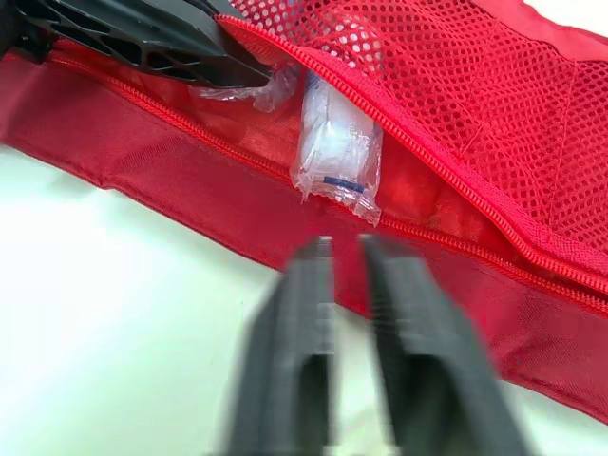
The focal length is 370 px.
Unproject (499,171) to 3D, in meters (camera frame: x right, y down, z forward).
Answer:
(0.071, -0.022, 0.135)

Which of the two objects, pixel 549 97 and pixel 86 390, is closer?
pixel 86 390

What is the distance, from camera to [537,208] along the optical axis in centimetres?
13.6

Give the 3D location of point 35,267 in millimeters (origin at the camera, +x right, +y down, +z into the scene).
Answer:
(-94, 13, 127)

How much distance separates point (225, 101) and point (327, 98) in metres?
0.046

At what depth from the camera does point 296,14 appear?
13.6 centimetres

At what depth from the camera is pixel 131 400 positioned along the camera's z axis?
0.377ft

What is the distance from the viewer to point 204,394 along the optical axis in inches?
4.62

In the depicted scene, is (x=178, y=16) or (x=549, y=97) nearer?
(x=178, y=16)

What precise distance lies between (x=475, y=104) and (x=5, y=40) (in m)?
0.160

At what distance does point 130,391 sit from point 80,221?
6.3cm

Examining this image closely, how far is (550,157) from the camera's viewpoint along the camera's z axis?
0.142m

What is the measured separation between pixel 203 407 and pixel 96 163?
9.6 centimetres

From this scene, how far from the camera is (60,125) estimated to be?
13.9 cm

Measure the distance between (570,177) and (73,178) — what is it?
0.625ft

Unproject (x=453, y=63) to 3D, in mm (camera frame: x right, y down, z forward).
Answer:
(57, -65, 142)

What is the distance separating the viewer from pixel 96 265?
0.130 meters

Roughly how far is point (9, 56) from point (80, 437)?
0.136 metres

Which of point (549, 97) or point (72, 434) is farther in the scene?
point (549, 97)

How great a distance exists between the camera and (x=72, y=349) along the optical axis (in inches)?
4.69

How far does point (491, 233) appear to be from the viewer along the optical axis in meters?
0.133
